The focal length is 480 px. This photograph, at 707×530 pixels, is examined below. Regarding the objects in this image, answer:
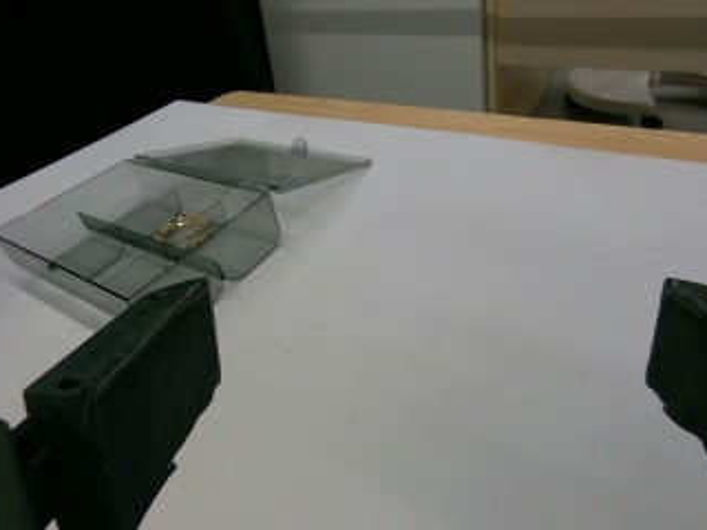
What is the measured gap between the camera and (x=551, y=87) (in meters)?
1.977

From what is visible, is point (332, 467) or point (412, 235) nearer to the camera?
point (332, 467)

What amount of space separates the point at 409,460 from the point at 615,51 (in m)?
1.395

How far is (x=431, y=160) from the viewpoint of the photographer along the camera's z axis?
1.429 ft

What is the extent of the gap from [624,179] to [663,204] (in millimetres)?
40

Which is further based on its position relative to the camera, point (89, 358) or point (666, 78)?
point (666, 78)

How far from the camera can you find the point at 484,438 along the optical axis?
0.220 m

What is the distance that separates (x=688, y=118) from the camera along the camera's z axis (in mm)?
1574

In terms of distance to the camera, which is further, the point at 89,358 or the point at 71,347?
the point at 71,347

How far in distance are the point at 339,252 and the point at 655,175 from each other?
25.1 centimetres

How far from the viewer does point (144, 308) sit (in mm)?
80

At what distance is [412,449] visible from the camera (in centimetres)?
22.3

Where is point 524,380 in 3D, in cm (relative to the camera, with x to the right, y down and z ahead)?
(8.7, 5.9, 23.9)

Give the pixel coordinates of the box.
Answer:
[135,232]

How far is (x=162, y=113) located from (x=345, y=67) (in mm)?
1069

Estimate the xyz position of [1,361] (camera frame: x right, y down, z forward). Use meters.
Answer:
(-0.228, 0.063, 0.328)

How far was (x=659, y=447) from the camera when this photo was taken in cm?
20.0

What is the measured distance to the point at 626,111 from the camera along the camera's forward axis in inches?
62.79
